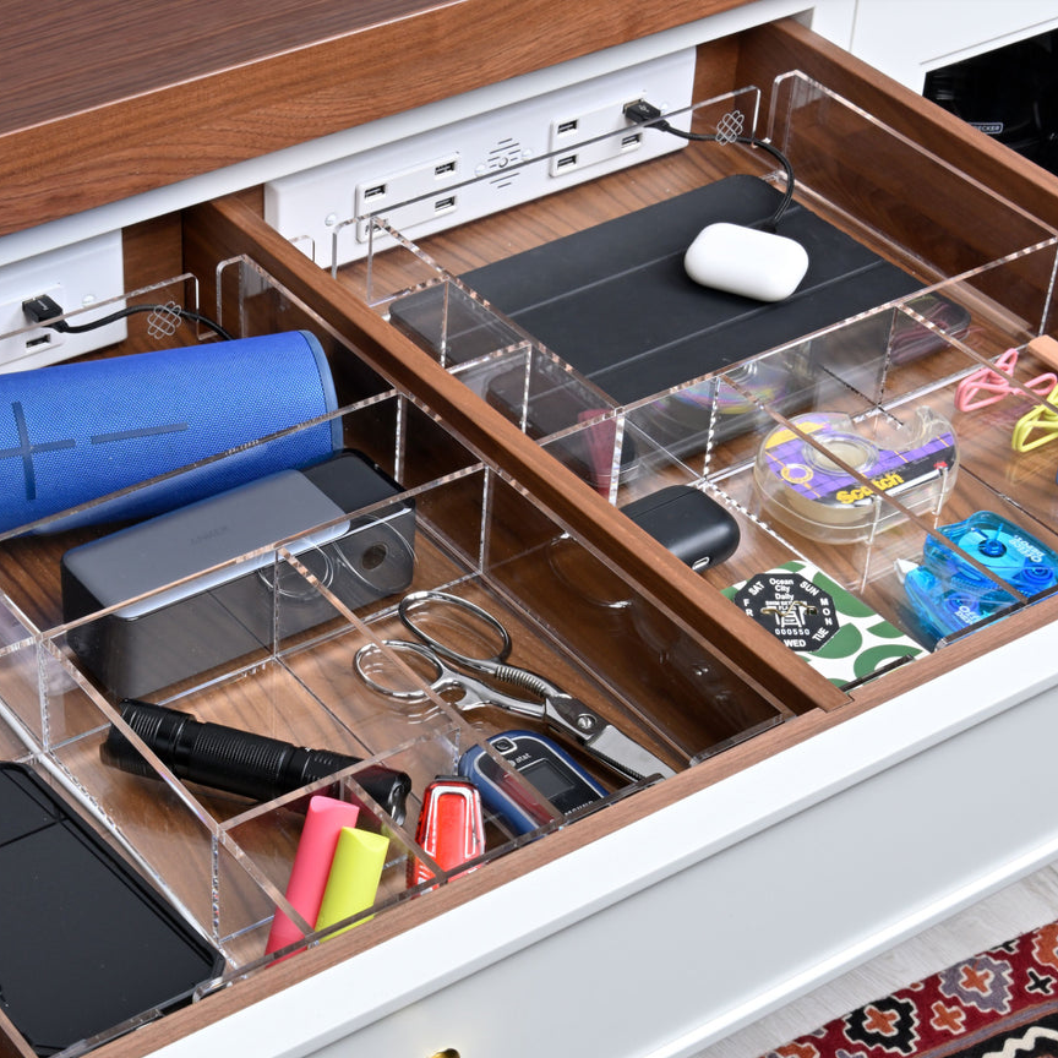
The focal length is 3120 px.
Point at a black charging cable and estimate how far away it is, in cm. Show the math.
Pixel: (59, 322)
Edge pixels: (22, 312), (232, 333)
Size in the image = √((232 - 22)² + (333 - 312)²) = 211 px
Physical size ≈ 10.5 cm
Depth = focal length · physical size / size in the image = 3120 · 10.5 / 211 = 155.3 cm
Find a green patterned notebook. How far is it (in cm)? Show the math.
Pixel: (824, 623)
Edge pixels: (743, 581), (907, 661)
Size in the image = √((907 - 743)² + (661 - 581)²) = 182 px
Physical size ≈ 8.5 cm
Depth = focal length · physical size / size in the image = 3120 · 8.5 / 182 = 145.7 cm
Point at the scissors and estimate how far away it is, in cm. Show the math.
Pixel: (501, 686)
Edge pixels: (369, 642), (670, 770)
Size in the image = √((670 - 369)² + (770 - 642)²) = 327 px
Physical size ≈ 14.9 cm
Depth = focal length · physical size / size in the image = 3120 · 14.9 / 327 = 142.2 cm
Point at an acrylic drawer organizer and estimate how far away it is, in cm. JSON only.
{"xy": [251, 691], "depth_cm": 143.5}
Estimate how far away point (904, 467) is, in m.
1.54
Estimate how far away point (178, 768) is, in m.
1.37
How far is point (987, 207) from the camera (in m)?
1.64
